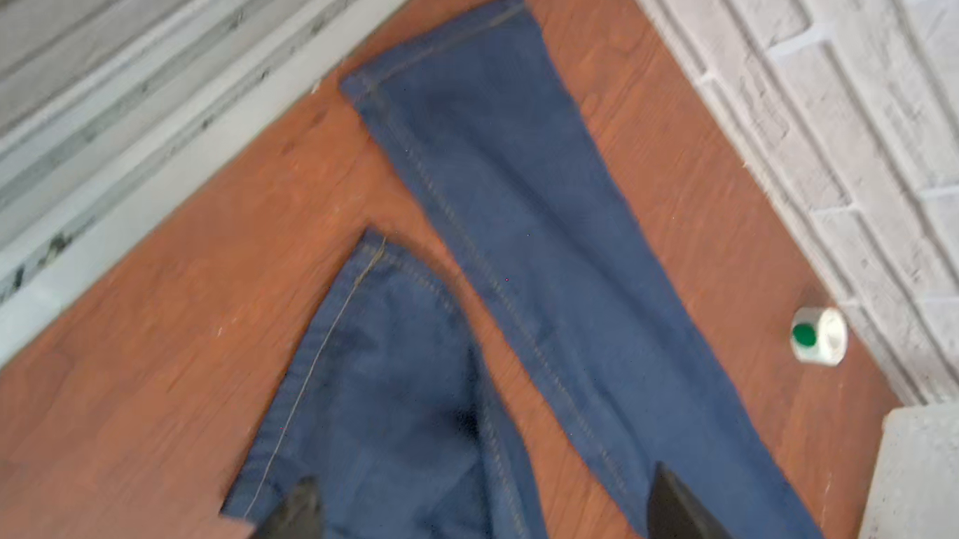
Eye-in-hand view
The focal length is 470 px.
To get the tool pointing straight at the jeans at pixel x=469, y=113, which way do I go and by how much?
1.0 cm to the left and 0.1 cm up, then it's aligned.

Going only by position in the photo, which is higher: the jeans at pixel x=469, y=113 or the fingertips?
The jeans at pixel x=469, y=113 is higher in the photo.

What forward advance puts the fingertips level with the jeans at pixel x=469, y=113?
Looks like 27.9 cm.

